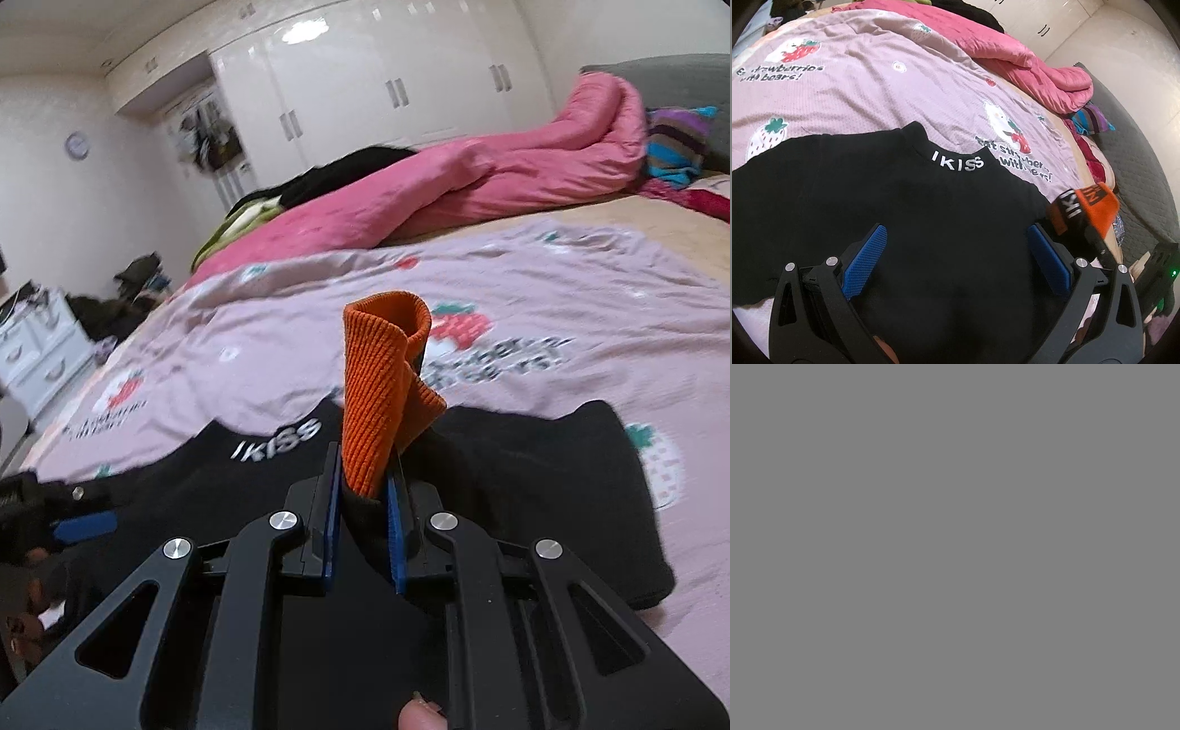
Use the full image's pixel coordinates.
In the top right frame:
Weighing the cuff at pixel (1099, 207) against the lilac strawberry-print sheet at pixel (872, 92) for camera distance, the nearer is the cuff.
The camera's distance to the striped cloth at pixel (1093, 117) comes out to thirty-eight inches.
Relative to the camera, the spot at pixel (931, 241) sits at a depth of seven inches.
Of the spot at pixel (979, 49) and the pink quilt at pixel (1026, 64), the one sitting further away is the pink quilt at pixel (1026, 64).
